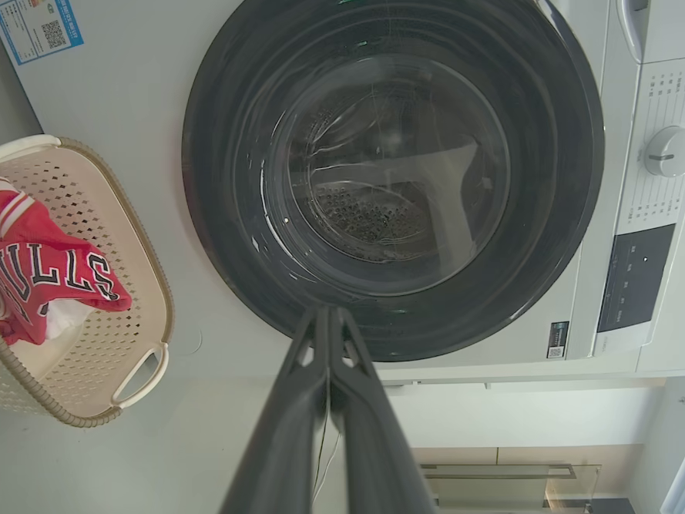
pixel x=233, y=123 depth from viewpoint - 0.404 m.
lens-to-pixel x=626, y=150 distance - 0.355 m.
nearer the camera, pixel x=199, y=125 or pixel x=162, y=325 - Pixel x=199, y=125.
